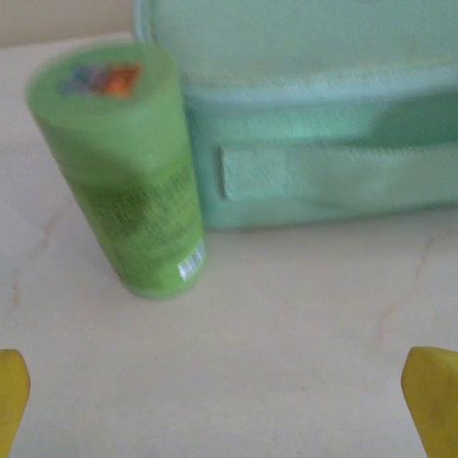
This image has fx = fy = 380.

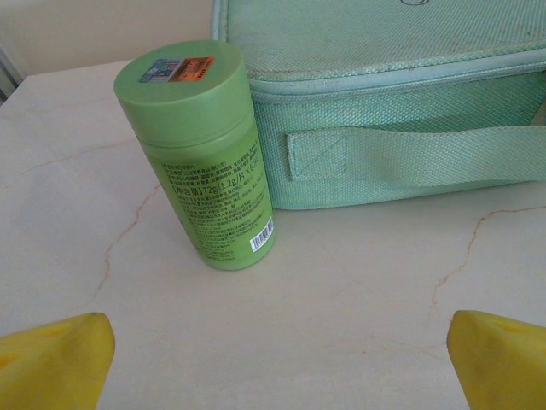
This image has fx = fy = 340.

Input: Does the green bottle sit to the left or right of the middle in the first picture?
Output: left
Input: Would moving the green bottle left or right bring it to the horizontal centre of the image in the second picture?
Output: right
